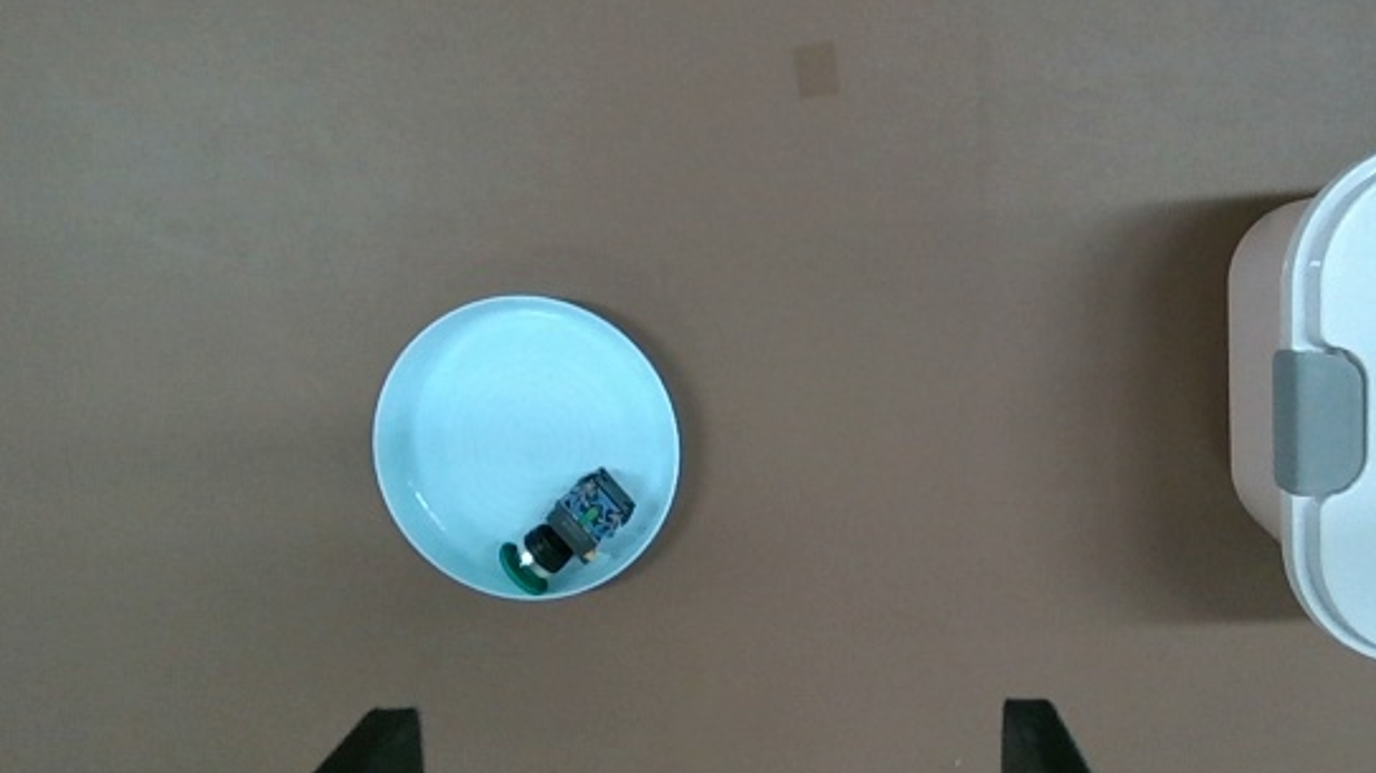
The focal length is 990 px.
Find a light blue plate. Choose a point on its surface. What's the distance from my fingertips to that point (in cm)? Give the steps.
Where the fingertips would meet: at (719, 724), depth: about 16.4 cm
Light blue plate: at (523, 394), depth: about 59.6 cm
Forward = object depth - fingertip depth = 59.6 - 16.4 = 43.2 cm
Right of the fingertips: about -14.6 cm
Down from the fingertips: about -3.7 cm
Straight-line distance = sqrt(forward^2 + right^2 + down^2) = sqrt(43.2^2 + (-14.6)^2 + (-3.7)^2) = 45.8 cm
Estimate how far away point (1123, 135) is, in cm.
56.5
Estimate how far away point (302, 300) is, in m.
0.600
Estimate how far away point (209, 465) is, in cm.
61.5
